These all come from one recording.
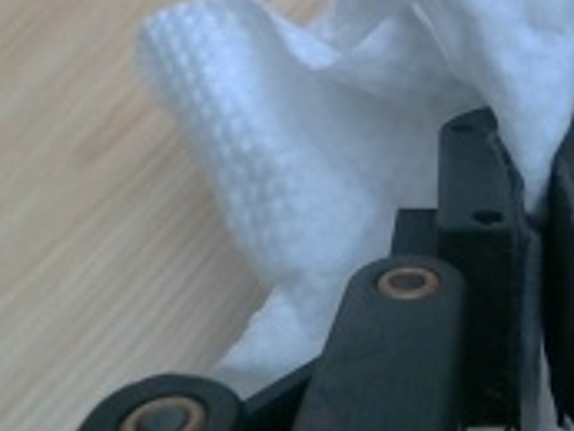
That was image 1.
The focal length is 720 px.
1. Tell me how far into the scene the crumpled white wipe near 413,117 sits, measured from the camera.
10.7 cm
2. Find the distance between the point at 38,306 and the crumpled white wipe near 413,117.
10.9 cm
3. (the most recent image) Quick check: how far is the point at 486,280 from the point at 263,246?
5.6 cm
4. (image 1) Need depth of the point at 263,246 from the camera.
12.6 cm
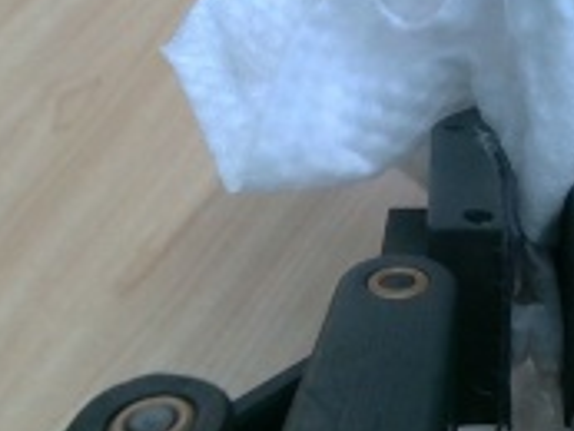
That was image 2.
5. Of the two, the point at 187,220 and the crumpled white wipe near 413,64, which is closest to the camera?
the crumpled white wipe near 413,64
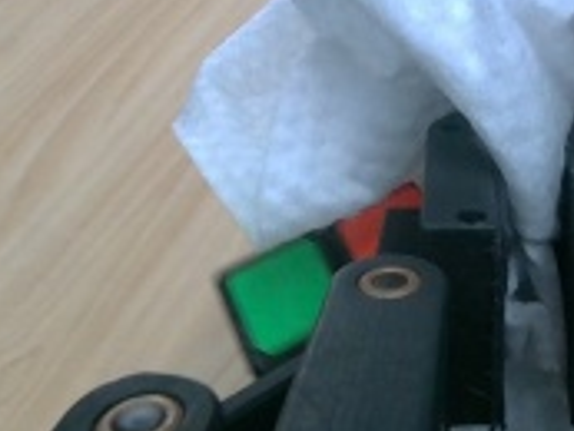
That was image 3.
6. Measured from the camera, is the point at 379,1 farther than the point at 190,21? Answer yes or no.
no
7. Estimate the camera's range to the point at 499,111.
8.1 cm
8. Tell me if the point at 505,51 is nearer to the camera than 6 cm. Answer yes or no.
no
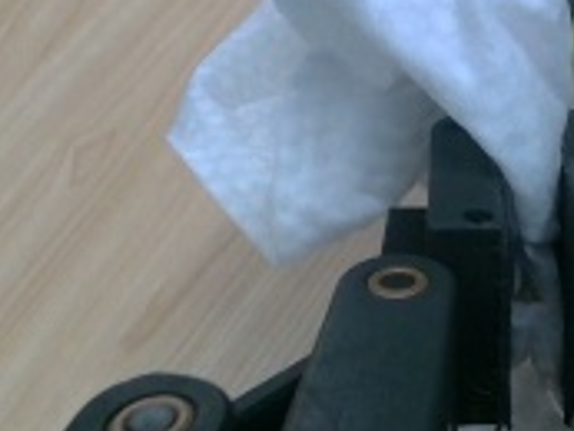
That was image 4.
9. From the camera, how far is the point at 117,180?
24.7 cm
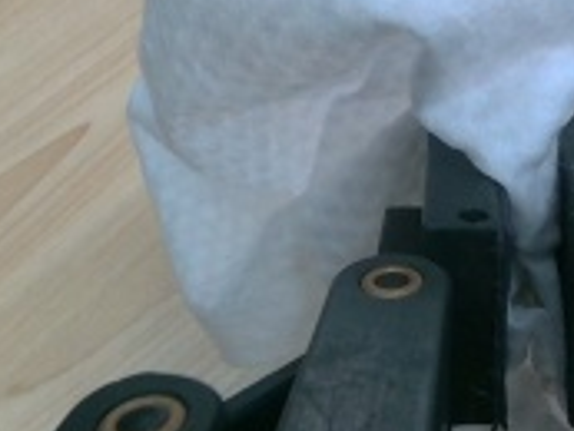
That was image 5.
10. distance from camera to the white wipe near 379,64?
8.9 cm
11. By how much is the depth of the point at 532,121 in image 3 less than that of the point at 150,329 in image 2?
12.7 cm
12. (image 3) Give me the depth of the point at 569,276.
8.2 cm
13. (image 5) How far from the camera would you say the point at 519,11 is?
7.9 cm
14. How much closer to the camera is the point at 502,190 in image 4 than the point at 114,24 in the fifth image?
16.2 cm
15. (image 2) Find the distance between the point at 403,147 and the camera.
10.0 cm
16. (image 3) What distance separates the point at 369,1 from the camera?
8.5 cm
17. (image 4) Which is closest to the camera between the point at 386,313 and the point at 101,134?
the point at 386,313
